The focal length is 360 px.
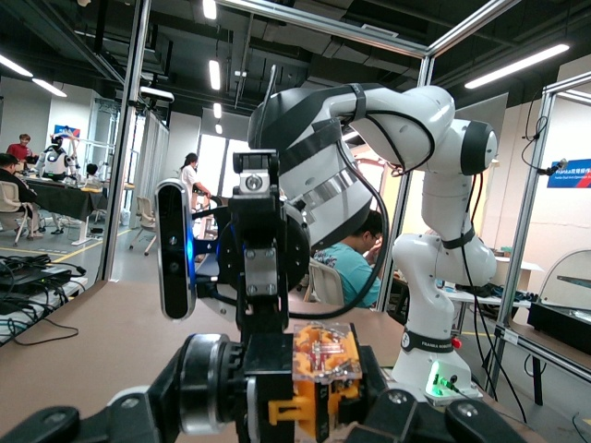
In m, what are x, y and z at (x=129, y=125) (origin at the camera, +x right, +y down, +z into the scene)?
(-0.618, -0.369, 1.304)

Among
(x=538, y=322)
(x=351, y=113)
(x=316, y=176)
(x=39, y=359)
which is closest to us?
(x=316, y=176)

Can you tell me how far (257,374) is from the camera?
4.58 inches

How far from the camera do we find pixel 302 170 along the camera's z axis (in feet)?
1.316

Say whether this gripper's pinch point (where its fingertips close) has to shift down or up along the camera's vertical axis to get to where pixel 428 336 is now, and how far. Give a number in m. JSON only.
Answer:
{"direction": "down", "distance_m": 0.213}

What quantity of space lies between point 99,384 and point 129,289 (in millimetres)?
656

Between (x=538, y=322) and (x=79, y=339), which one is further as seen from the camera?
(x=538, y=322)

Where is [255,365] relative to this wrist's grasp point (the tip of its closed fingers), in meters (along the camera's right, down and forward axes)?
(-0.004, -0.015, -0.044)

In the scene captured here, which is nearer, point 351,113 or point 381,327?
point 351,113

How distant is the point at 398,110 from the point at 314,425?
1.682ft

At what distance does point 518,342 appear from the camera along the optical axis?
1.645 metres

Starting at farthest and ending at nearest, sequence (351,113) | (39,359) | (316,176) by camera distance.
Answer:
1. (39,359)
2. (351,113)
3. (316,176)

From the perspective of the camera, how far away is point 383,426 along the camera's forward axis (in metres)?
0.100

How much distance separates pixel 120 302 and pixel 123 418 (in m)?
1.225

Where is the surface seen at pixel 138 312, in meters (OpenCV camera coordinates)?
(-0.502, 0.274, 1.121)

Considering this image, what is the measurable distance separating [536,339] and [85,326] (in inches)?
70.93

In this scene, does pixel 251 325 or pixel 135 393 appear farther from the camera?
pixel 251 325

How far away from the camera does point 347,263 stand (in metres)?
1.921

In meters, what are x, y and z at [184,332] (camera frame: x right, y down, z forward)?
(-0.330, 0.310, 1.031)

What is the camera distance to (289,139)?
402 millimetres

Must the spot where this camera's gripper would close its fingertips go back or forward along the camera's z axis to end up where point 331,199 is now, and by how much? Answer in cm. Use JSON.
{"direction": "forward", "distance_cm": 23.8}

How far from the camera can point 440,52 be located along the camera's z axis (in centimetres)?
148.7

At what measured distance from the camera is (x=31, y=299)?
3.326 feet

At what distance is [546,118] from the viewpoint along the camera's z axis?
159.8cm

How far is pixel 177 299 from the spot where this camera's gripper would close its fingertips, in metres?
0.180

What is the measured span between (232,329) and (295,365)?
106.7cm

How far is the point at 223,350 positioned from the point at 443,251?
2.635 feet
